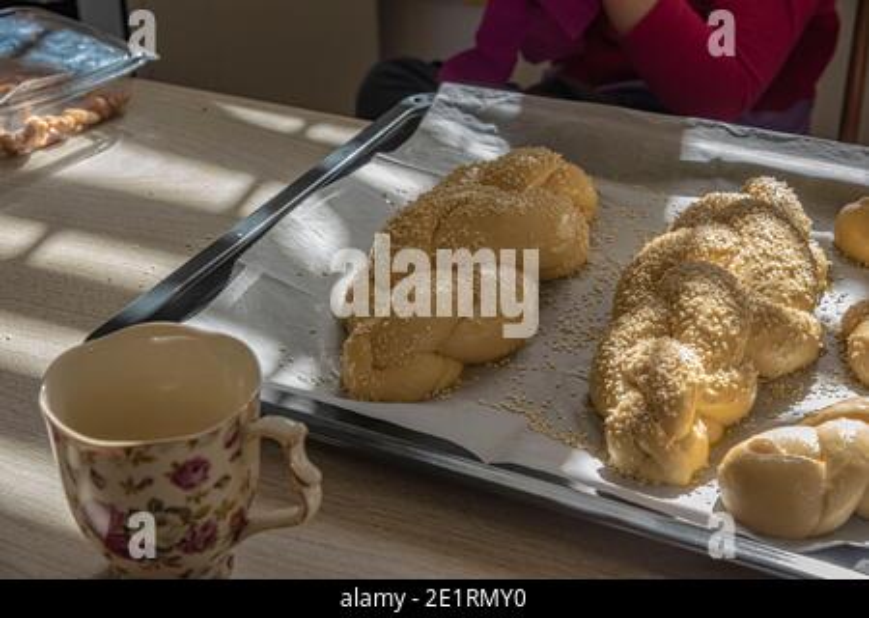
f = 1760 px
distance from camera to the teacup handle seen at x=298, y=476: 27.6 inches
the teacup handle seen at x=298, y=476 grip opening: 1.3 inches
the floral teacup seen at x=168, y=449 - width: 3.6 inches
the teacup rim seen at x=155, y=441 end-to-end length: 3.4 inches
